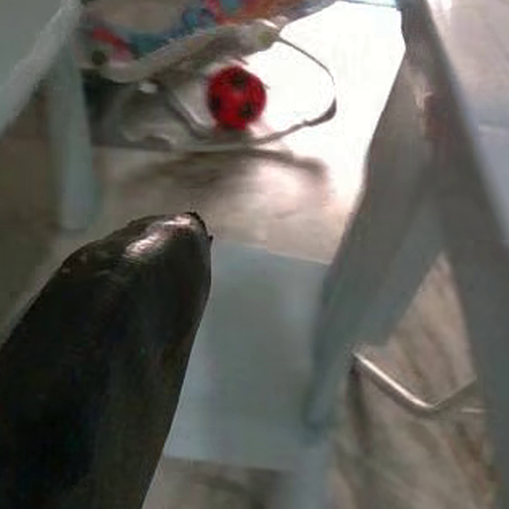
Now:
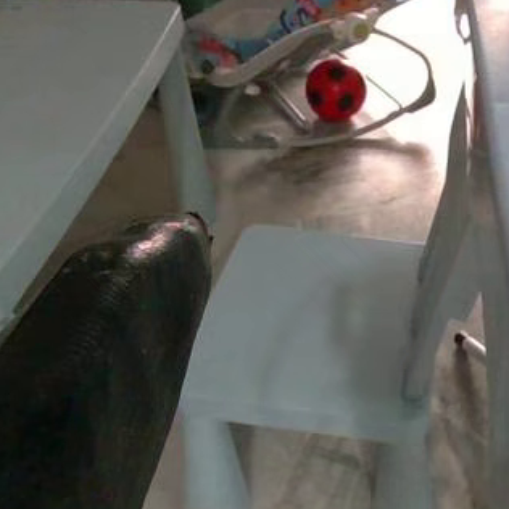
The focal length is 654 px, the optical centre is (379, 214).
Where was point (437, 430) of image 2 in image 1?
[330, 456]
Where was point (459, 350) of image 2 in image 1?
[352, 372]
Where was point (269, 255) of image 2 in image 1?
hidden
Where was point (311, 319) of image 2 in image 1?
[207, 336]
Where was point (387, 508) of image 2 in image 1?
out of view
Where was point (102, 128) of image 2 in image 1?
out of view
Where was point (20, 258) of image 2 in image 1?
out of view
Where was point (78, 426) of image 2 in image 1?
on the gripper
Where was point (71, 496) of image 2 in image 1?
on the gripper
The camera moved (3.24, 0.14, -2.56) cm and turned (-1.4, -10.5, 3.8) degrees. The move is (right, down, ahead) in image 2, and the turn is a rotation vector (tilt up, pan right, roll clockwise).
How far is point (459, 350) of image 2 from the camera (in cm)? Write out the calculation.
Match in image 1: (352, 372)
Lens distortion: small
Corrected for the turn = (352, 372) rotated by (1.4, 10.5, -3.8) degrees = (482, 354)
Parallax in x = 482 - 459 = 23 px
Pixels from centre = 482 - 379 = 103 px
Depth = (focal length * move right - pixels from centre * move ahead) / parallax = (654 * 3.24 - 103 * (-2.56)) / 23 = (2118.96 - (-263.68)) / 23 = 2382.64 / 23 = 103.6 cm
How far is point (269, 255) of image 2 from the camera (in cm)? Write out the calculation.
Match in image 1: hidden, so can't triangulate
Depth by eye ≈ 84.6 cm
